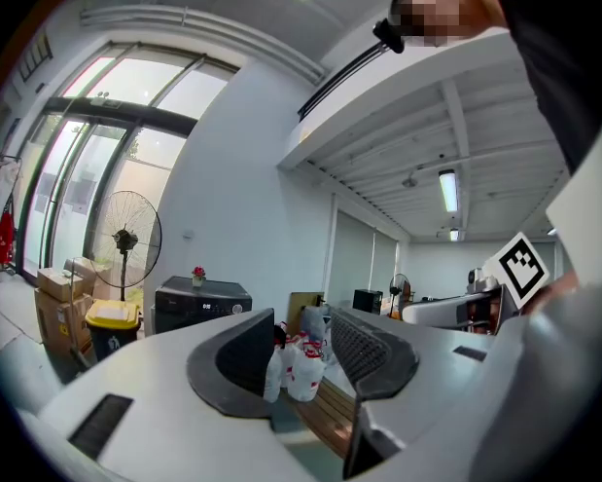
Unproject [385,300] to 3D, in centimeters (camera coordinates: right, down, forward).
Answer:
(248.6, 175.6, 379.4)

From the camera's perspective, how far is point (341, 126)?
1114 mm

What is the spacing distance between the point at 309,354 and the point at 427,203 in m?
3.328

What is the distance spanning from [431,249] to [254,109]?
6.108 meters

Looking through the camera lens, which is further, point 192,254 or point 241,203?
point 241,203

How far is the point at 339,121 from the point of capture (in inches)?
41.93

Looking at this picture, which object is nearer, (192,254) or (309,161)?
(192,254)

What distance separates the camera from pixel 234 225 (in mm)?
1572

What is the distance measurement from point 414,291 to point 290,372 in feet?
16.871

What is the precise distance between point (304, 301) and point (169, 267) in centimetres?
172.9

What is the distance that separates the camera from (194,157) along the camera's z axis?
1.297m

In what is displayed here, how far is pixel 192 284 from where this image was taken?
0.907 m

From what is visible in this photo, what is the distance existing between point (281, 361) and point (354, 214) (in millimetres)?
2913

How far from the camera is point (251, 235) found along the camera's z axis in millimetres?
1680

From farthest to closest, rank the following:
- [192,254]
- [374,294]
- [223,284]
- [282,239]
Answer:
[374,294] → [282,239] → [192,254] → [223,284]

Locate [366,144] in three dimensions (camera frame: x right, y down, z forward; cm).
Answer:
(81.4, -120.7, 154.7)

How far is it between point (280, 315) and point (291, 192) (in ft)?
5.651

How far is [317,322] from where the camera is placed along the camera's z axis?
5.561 ft

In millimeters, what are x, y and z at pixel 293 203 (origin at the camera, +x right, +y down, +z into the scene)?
(-110, -524, 2031)

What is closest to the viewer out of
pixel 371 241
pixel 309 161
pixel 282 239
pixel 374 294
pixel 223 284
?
pixel 223 284

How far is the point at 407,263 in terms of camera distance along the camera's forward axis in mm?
4584

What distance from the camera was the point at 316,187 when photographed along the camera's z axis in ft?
7.536

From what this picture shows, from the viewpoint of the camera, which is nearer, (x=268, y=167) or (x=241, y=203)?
(x=241, y=203)
